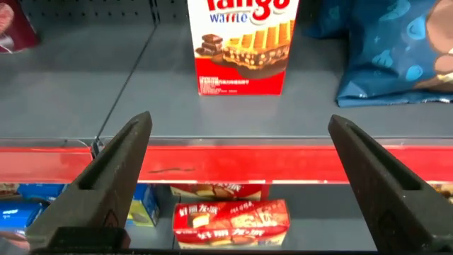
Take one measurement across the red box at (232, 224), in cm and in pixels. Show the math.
True size ≈ 24.0 cm
Edge pixels: (173, 227), (288, 222)
Apparent size = √((288 - 173)² + (227 - 222)²) = 115 px
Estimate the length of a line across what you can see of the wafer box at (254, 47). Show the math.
True size ≈ 10.4 cm
Edge pixels: (193, 47), (289, 47)
Apparent size = 289 - 193 = 96 px
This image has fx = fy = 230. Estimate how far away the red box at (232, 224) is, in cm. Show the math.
Distance from the camera = focal length · true size / apparent size = 230 · 24.0 / 115 = 48.0 cm
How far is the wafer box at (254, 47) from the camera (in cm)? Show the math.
Distance from the camera = focal length · true size / apparent size = 230 · 10.4 / 96 = 24.9 cm
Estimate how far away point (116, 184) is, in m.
0.083
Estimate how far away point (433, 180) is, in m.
0.229
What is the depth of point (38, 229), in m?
0.062
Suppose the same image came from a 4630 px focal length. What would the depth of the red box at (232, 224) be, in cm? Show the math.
Distance from the camera = focal length · true size / apparent size = 4630 · 24.0 / 115 = 966.3 cm
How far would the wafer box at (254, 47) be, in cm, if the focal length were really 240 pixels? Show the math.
Distance from the camera = focal length · true size / apparent size = 240 · 10.4 / 96 = 26.0 cm
